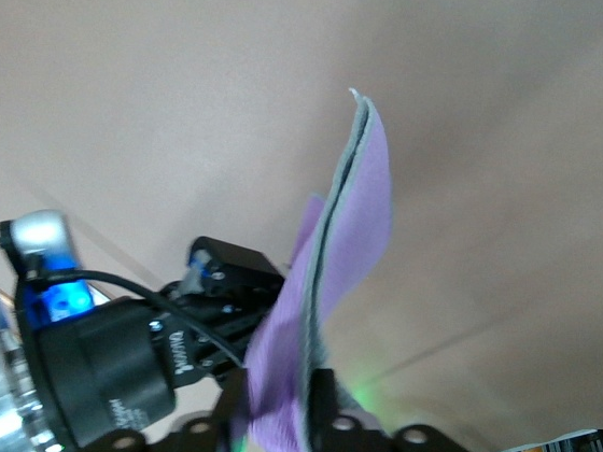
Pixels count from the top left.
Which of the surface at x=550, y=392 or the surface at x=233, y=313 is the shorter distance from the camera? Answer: The surface at x=233, y=313.
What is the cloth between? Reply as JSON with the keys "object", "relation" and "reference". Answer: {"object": "purple cloth", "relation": "between", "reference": "your black gripper fingers"}
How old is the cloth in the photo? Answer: I can't tell the cloth's age from a photo.
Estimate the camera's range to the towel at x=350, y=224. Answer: Approximately 167 millimetres.
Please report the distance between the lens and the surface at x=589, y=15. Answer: Approximately 387 millimetres.
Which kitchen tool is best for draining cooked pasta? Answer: A colander
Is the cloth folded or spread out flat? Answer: Folded
